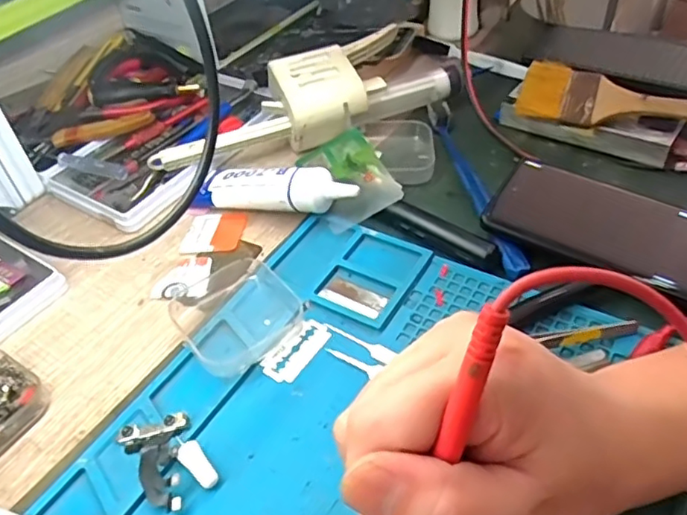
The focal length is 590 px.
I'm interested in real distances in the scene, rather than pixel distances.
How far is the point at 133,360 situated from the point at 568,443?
24.6cm

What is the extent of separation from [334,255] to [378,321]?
61mm

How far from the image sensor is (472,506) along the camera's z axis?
15.8 cm

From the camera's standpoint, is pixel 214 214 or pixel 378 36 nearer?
pixel 214 214

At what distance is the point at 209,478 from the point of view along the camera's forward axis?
0.272m

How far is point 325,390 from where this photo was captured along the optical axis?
30.5 centimetres

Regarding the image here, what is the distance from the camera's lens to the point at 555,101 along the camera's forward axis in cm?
42.7

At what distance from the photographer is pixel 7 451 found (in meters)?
0.300

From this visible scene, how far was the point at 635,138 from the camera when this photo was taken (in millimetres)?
411

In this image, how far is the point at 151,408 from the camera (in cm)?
30.0

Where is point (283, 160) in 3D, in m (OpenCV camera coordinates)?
(-0.048, -0.077, 0.467)

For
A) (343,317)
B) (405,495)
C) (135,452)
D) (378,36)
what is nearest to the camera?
(405,495)

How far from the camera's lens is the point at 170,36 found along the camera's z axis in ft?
1.746

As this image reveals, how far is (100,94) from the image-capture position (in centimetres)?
47.8

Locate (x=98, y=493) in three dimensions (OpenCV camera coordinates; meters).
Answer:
(-0.113, 0.109, 0.271)

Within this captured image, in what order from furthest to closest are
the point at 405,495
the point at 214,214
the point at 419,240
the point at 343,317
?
the point at 214,214 → the point at 419,240 → the point at 343,317 → the point at 405,495

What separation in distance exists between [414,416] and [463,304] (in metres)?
0.181

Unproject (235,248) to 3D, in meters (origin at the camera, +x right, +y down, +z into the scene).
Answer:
(-0.072, -0.006, 0.391)

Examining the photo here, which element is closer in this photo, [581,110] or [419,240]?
[419,240]

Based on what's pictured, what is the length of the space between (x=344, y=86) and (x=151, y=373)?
0.810 feet

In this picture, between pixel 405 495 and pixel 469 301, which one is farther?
pixel 469 301

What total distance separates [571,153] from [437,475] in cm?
34.4

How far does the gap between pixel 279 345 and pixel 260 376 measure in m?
0.022
